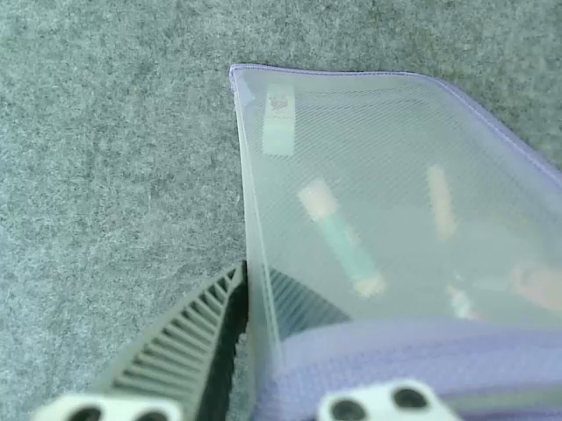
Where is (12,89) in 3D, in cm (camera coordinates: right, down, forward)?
(-15.1, -6.8, 22.5)

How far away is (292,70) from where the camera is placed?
235mm

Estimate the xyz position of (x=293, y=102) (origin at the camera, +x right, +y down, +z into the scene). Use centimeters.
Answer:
(0.7, -5.5, 20.2)

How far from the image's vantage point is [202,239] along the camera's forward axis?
0.250m

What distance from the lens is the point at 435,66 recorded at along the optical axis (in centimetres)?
25.5

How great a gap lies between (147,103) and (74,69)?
0.043 metres

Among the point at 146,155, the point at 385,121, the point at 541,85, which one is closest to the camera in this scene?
the point at 385,121

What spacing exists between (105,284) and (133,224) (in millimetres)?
41

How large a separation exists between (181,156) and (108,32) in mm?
79

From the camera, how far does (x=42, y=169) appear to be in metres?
0.233

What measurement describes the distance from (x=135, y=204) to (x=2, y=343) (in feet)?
0.384

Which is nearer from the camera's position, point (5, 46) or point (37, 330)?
point (5, 46)

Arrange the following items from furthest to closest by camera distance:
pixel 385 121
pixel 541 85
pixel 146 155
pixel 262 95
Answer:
pixel 541 85 → pixel 146 155 → pixel 262 95 → pixel 385 121

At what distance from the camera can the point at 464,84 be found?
10.19 inches

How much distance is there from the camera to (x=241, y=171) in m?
0.247

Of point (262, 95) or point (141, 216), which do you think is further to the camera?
point (141, 216)

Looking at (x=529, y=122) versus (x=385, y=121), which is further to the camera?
(x=529, y=122)

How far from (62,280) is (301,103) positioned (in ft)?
0.580

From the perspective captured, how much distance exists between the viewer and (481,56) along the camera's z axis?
258mm

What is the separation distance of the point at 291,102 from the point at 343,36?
0.249 ft

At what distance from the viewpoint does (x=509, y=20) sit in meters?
0.257

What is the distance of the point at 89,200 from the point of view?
9.37 inches

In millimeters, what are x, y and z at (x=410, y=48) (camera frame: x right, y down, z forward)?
(82, -102, 251)
